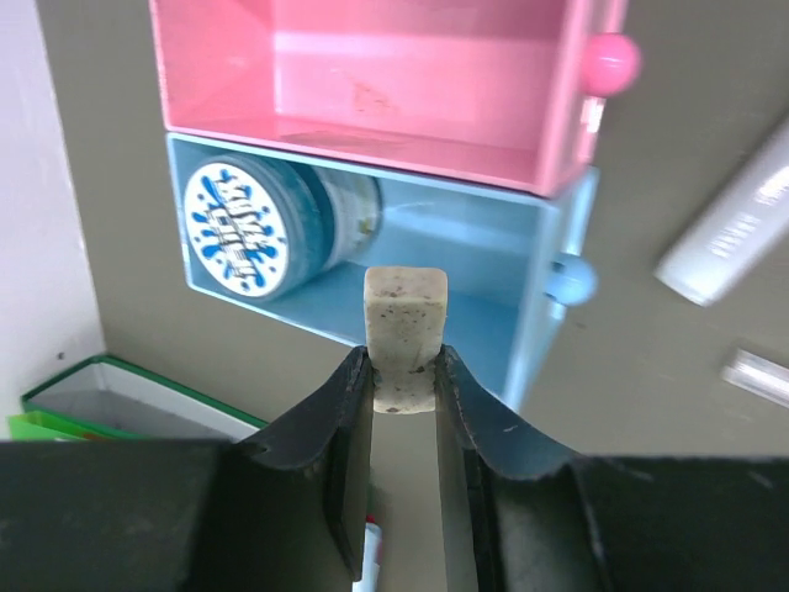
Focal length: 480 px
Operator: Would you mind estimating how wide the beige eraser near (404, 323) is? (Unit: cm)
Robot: That'd be about 1.9 cm.
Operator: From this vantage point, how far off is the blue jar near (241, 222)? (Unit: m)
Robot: The camera is 0.194 m from the blue jar near (241, 222).
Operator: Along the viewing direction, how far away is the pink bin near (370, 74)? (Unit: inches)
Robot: 8.6 in.
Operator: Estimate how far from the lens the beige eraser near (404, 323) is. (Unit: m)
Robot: The depth is 0.119 m.
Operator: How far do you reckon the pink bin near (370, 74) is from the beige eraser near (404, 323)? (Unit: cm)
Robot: About 14.7 cm.
